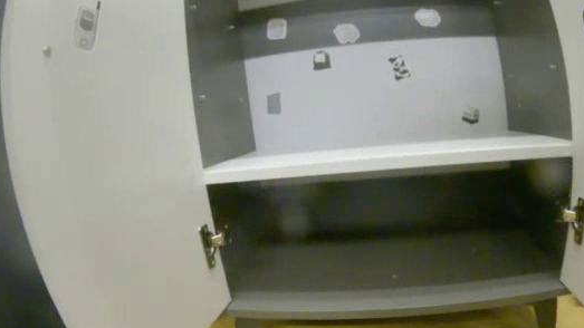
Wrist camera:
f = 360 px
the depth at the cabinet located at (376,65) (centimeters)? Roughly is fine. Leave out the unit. 63
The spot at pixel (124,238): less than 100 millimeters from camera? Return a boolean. false
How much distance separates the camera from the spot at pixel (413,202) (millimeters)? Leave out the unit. 617
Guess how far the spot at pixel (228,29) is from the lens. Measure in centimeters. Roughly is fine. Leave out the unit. 61
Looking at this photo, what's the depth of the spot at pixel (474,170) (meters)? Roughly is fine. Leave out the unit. 0.58
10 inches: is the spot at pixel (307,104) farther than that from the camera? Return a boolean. true
